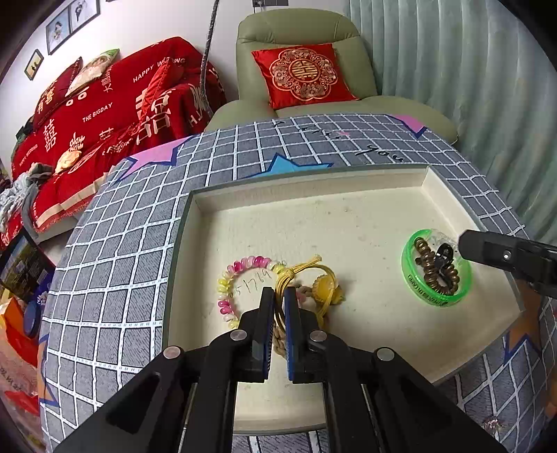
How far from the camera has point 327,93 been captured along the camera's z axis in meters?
0.824

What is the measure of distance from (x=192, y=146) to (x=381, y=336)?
424 mm

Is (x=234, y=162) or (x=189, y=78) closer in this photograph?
(x=234, y=162)

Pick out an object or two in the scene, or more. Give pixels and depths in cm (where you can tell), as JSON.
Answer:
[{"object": "cream tray", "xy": [313, 198], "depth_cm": 23.5}, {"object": "yellow cord bracelet", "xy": [325, 279]}, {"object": "red cushion", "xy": [302, 74], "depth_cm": 79.8}, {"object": "red-covered sofa", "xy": [103, 115]}, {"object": "curtain", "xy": [469, 69]}]

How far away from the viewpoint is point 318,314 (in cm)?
14.1

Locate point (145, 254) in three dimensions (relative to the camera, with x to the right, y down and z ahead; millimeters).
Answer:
(-149, 29, 206)

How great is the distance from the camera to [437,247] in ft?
0.507

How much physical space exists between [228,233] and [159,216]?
11.0cm

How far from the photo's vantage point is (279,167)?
0.291 meters

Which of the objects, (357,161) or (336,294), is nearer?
(336,294)

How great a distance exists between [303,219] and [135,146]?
0.865 m

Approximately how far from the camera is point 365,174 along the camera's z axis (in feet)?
0.733

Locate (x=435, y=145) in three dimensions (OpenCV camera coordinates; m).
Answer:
(0.324, -0.173, 0.336)

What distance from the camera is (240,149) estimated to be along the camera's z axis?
0.339 meters

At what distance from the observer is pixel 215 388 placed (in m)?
0.046

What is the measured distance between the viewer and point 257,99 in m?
0.861

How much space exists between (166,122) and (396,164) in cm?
81.8

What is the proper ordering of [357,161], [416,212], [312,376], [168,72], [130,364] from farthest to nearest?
[168,72] > [357,161] > [416,212] > [130,364] > [312,376]
